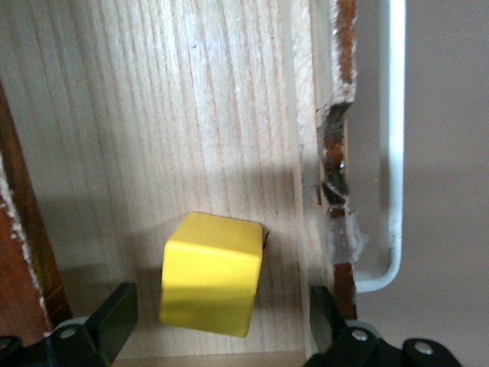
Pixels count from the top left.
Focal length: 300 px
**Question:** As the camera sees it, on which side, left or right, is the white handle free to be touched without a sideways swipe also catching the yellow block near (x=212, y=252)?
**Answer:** Right

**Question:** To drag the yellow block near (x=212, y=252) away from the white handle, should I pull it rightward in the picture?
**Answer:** No

